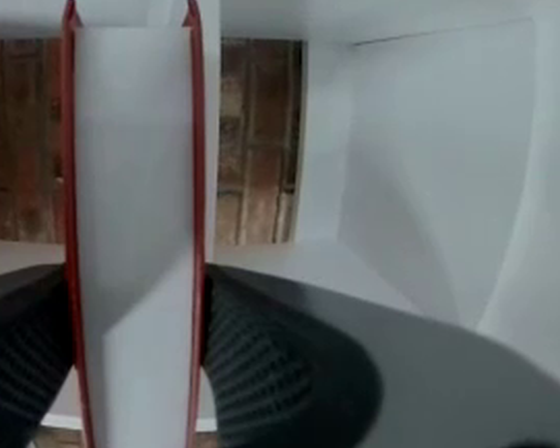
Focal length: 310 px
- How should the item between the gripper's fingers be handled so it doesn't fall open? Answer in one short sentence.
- Keep both covers pressed firmly together while moving it.
- From where the camera stands, is pixel [375, 93] or the book at [135, 244] closer? Reply in plain English.
- In the comparison between pixel [375, 93] and the book at [135, 244], the closer to the camera is the book at [135, 244].
- From where this photo was taken, how far away is pixel [251, 5]? Reply in plain English.
- Looking through the camera, pixel [251, 5] is about 6.8 in away.
- Is it pixel [375, 236] or pixel [412, 29] that's closer to the camera? Reply in plain English.
- When pixel [375, 236] and pixel [412, 29] are compared by distance to the camera, the closer is pixel [412, 29].
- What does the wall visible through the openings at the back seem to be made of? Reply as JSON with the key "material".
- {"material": "brick"}
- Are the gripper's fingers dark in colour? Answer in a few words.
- Yes, they are dark.
- How far is pixel [300, 180] from where the picture was taken? Reply in plain English.
- Seen from the camera, pixel [300, 180] lies at a depth of 16.6 in.
